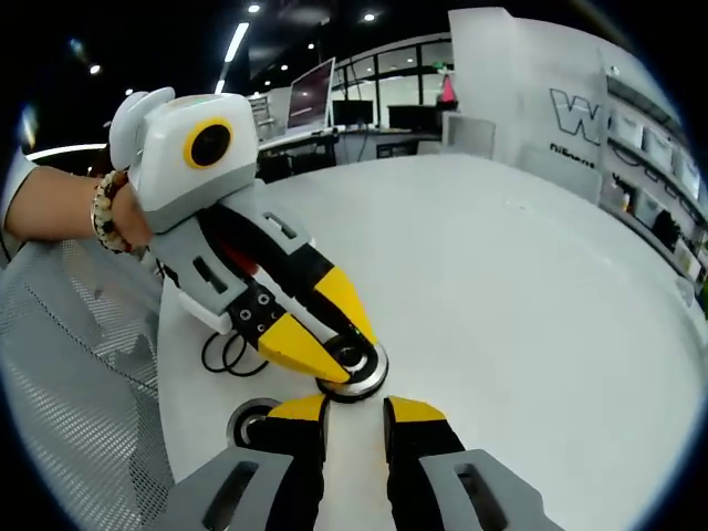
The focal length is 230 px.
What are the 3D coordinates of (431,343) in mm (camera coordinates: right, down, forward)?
(53, 43, 154)

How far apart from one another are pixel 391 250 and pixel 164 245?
0.210 m

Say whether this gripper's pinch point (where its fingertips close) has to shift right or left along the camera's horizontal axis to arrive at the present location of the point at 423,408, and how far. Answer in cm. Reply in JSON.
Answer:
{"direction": "right", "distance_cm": 2.4}

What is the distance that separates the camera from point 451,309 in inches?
7.02

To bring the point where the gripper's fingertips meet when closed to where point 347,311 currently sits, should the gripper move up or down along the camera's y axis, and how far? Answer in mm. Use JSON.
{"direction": "up", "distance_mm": 46}

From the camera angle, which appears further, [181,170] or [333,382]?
[333,382]

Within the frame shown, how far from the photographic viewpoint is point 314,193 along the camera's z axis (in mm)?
423

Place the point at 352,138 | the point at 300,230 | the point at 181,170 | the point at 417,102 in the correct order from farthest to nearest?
the point at 417,102
the point at 352,138
the point at 300,230
the point at 181,170

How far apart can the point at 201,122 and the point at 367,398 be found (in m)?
0.170

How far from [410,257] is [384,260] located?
0.028 m

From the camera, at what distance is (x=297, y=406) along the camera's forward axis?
0.089 m

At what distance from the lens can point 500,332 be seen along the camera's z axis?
0.154 meters

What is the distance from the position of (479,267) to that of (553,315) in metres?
0.095

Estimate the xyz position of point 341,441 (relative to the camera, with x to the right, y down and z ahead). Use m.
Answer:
(-0.008, 0.087, 0.106)

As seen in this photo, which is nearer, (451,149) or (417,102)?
(451,149)

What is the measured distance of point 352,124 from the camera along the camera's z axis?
2254 millimetres

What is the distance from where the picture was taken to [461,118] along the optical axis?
4.101 feet

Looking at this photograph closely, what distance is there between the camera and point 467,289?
195 millimetres

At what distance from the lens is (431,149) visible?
1789mm

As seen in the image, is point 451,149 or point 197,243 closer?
point 197,243

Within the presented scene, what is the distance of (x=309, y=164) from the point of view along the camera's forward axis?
263.1 centimetres

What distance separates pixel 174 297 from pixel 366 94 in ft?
14.611

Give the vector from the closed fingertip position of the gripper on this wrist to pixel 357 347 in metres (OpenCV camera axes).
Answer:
(-0.003, -0.024, 0.005)

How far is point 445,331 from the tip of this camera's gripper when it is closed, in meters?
0.076

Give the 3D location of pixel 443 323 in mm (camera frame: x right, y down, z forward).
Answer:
(66, 31, 168)

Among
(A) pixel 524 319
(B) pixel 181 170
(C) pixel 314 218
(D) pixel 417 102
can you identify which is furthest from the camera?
(D) pixel 417 102

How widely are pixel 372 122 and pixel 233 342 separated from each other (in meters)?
2.950
